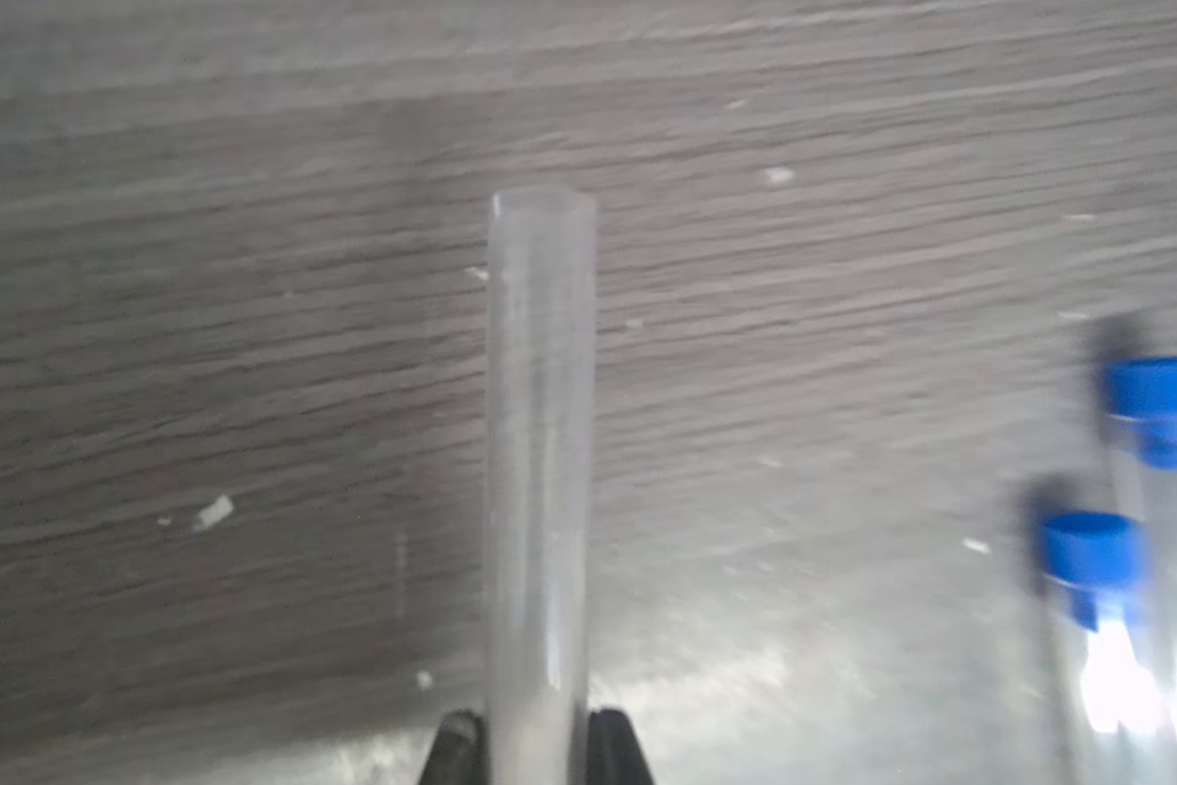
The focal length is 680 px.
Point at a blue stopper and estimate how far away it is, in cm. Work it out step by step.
Position in the image: (1165, 393)
Edges: (1161, 357), (1169, 469)
Size in pixels = sqrt((1169 - 1161)^2 + (469 - 357)^2) = 112 px
True size ≈ 2.2 cm
Distance = focal length * true size / size in pixels = 680 * 2.2 / 112 = 13.4 cm
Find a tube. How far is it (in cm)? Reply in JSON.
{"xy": [1097, 549], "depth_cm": 13.3}
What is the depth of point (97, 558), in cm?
11.5
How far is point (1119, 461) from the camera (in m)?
0.145
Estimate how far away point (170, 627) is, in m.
0.117
